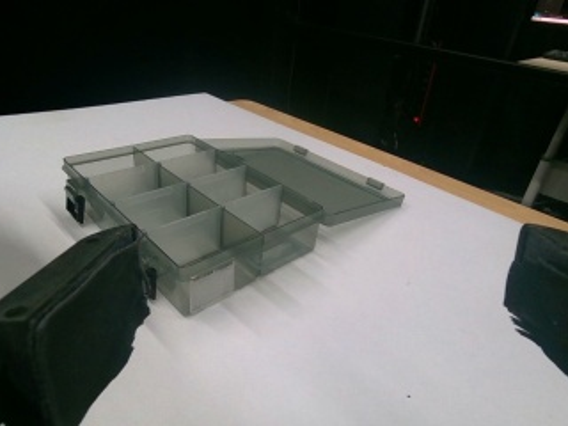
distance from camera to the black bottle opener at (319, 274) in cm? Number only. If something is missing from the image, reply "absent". absent
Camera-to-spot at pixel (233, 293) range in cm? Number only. 27
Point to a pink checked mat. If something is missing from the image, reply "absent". absent
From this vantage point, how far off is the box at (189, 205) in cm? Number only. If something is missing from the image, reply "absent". 32
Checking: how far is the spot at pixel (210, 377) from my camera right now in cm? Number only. 21
